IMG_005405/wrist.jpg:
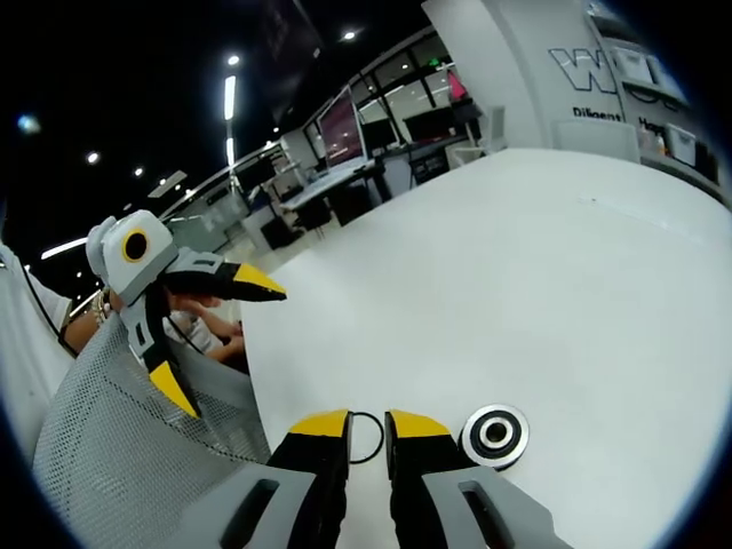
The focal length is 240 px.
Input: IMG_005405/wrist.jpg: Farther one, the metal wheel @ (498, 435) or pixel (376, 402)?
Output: Pixel (376, 402)
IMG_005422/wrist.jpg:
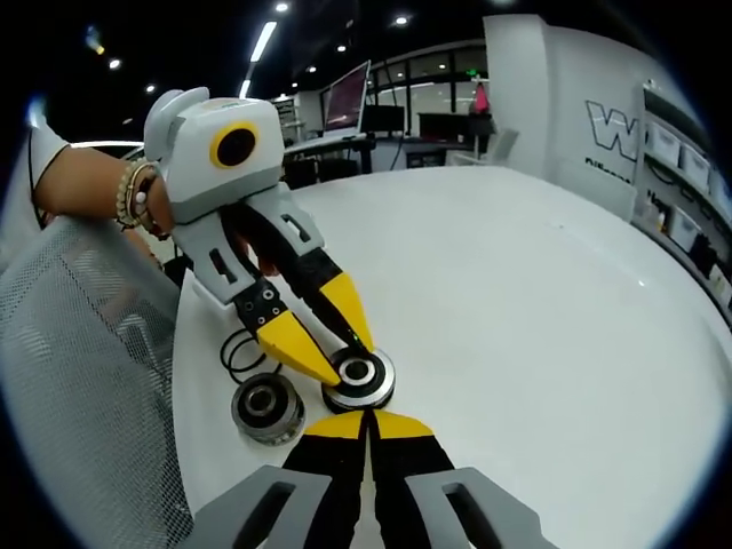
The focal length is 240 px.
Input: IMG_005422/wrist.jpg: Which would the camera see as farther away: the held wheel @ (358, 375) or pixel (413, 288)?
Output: Pixel (413, 288)
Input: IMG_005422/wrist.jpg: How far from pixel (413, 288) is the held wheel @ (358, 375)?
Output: 0.11 metres
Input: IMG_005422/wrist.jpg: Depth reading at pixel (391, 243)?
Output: 0.28 metres
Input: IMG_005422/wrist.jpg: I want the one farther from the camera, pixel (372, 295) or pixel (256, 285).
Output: Pixel (372, 295)
